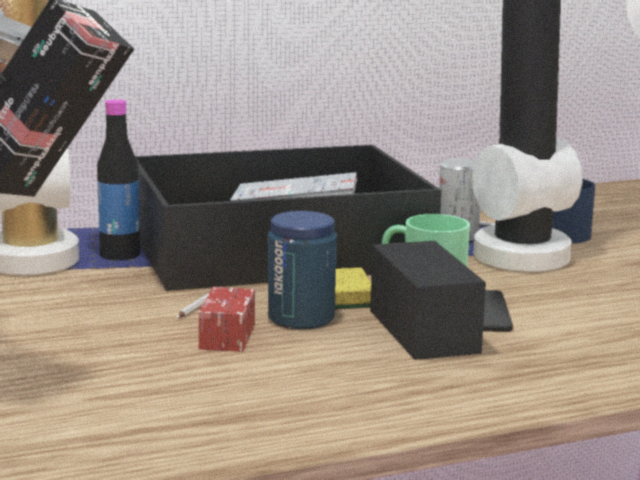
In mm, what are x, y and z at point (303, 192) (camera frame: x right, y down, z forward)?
(-24, -69, 1860)

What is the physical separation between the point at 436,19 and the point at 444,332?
45.13 inches

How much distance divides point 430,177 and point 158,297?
102.8cm

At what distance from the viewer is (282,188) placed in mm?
1909

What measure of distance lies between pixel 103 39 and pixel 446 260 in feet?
1.72

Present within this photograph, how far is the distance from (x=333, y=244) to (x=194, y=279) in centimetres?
24.6

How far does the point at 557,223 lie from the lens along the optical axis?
6.563 ft

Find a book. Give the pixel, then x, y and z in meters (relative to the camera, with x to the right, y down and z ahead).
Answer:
[298, 187], at (-0.032, -0.078, 1.903)

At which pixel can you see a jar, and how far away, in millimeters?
[302, 270], 1596 millimeters

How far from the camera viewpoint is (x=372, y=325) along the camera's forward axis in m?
1.64

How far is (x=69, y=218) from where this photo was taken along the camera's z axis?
2362 mm

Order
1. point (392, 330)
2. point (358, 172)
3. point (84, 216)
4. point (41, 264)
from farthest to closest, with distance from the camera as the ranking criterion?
point (84, 216)
point (358, 172)
point (41, 264)
point (392, 330)

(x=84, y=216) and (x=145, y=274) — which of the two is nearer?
(x=145, y=274)

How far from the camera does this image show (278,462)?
1274 millimetres

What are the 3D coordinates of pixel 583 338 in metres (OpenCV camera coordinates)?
(0.332, 0.124, 1.614)

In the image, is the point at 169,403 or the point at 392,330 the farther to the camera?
the point at 392,330

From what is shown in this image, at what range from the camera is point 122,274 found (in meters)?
1.82

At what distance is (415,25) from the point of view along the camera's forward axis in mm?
2524

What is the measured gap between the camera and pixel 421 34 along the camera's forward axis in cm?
253.5
